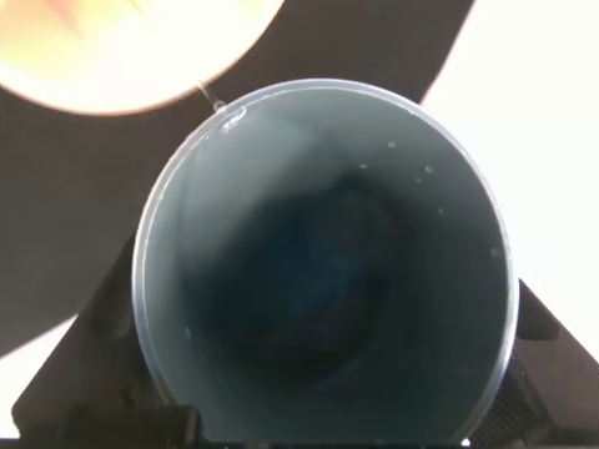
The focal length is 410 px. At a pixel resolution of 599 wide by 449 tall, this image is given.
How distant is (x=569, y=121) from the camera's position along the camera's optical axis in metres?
0.405

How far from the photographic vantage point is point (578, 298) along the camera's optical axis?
43.0cm

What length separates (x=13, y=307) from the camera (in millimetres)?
279

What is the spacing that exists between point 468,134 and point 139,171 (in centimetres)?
36.3

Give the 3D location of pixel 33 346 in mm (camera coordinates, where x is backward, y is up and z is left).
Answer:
(-322, -102, 223)

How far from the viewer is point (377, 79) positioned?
380 mm

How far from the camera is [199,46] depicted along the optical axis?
10.5 centimetres

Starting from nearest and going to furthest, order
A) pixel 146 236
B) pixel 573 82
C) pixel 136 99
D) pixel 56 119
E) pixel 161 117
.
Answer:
pixel 146 236
pixel 136 99
pixel 56 119
pixel 161 117
pixel 573 82

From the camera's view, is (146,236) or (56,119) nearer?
(146,236)

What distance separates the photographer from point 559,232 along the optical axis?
0.429 m

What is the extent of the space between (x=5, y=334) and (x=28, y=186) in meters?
0.147

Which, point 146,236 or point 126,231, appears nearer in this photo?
point 146,236

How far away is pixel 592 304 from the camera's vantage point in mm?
427

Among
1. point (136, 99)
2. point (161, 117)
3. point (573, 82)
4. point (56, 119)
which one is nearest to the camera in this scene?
point (136, 99)

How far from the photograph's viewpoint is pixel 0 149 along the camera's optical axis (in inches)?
7.55

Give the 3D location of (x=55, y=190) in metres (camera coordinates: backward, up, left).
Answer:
(-0.234, 0.021, 0.147)

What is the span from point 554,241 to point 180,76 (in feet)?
1.461

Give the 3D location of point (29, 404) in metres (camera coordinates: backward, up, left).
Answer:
(-0.064, -0.030, 0.045)

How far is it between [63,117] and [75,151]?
26 mm

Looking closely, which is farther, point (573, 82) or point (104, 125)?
point (573, 82)

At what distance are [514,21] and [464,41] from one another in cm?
4.6

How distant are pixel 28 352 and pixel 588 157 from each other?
0.541 meters

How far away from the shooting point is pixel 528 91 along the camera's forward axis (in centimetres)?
41.1
